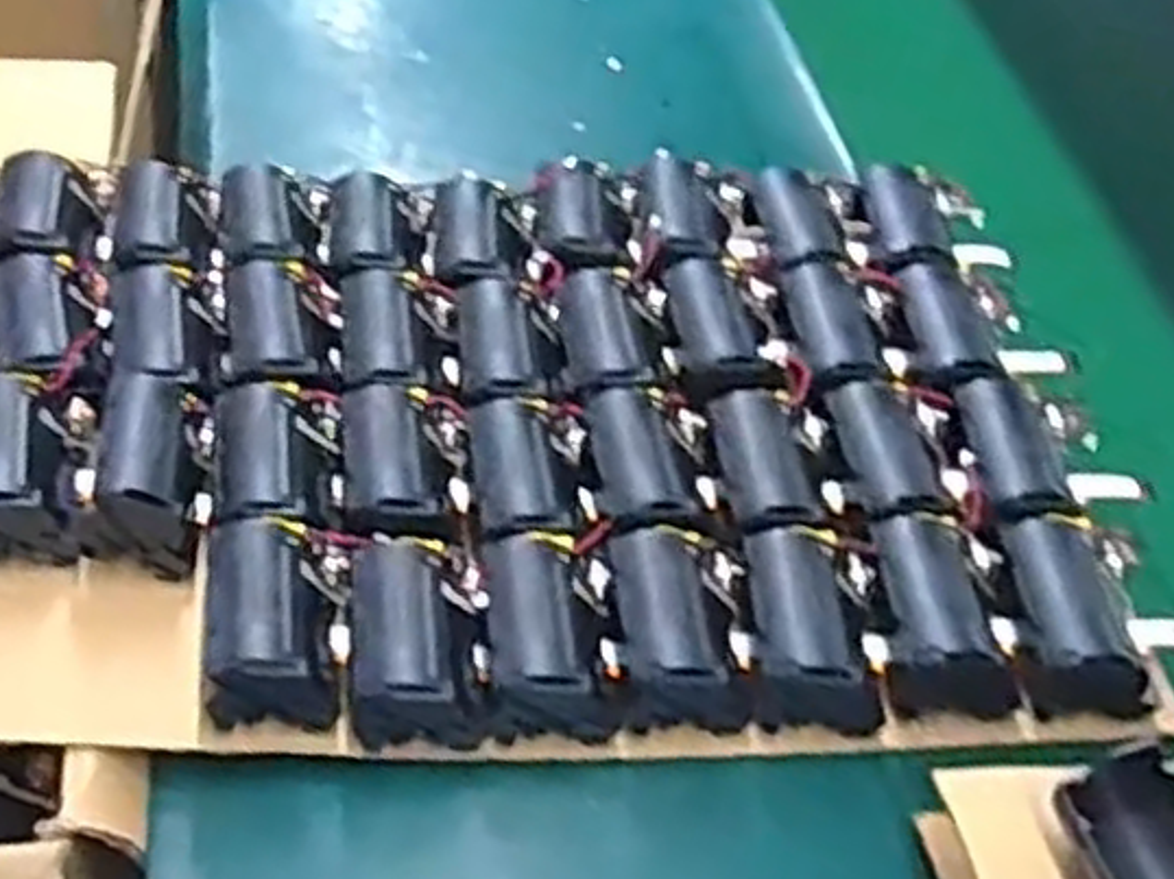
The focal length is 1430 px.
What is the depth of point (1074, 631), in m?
0.520
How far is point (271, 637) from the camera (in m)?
0.494
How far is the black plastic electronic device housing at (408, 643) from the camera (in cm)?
51.7
